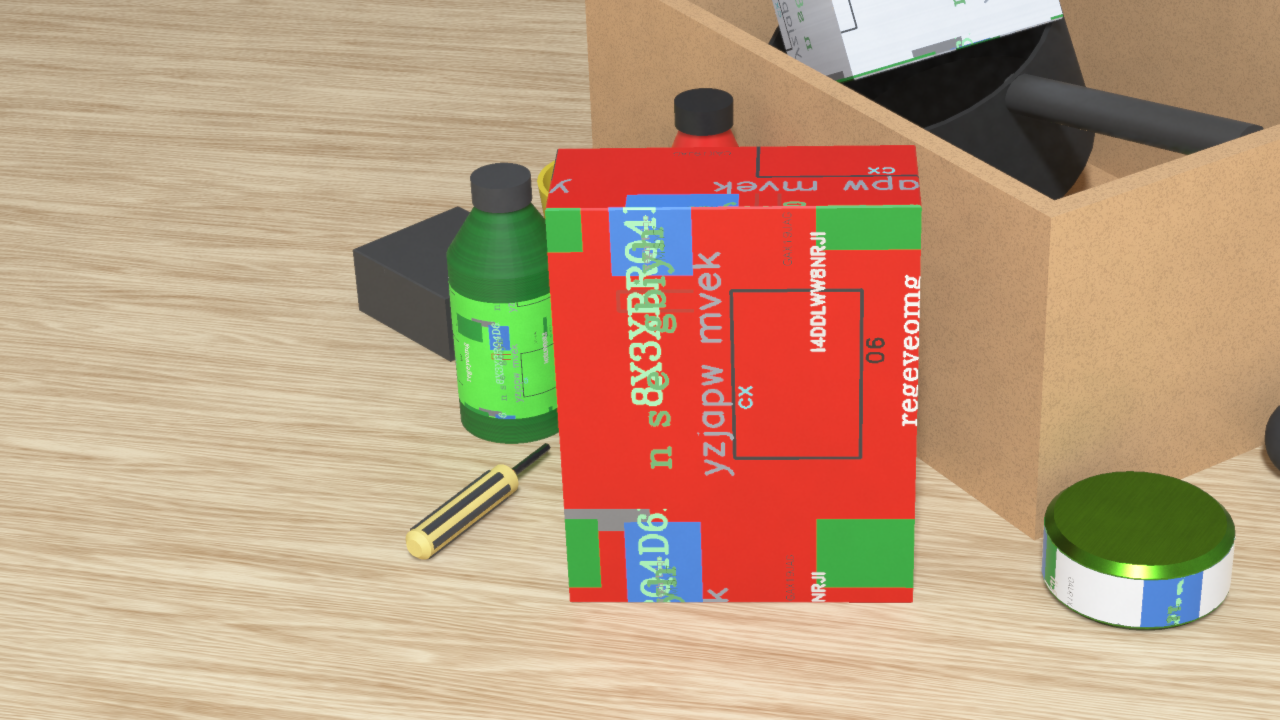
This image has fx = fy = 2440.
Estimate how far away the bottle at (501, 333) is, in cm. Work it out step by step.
Physical size ≈ 14.3 cm
Edge pixels: (491, 164), (509, 443)
Size in pixels = √((509 - 491)² + (443 - 164)²) = 280 px
Depth = focal length × physical size / size in pixels = 2440 × 14.3 / 280 = 124.6 cm
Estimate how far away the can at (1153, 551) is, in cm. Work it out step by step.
Physical size ≈ 8.3 cm
Edge pixels: (1043, 544), (1232, 557)
Size in pixels = √((1232 - 1043)² + (557 - 544)²) = 189 px
Depth = focal length × physical size / size in pixels = 2440 × 8.3 / 189 = 107.2 cm
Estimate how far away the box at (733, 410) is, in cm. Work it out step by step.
Physical size ≈ 21.0 cm
Edge pixels: (733, 147), (733, 602)
Size in pixels = 602 - 147 = 455 px
Depth = focal length × physical size / size in pixels = 2440 × 21.0 / 455 = 112.6 cm
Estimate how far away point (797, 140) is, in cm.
122.5
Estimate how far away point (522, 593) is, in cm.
112.8
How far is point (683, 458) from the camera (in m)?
1.08
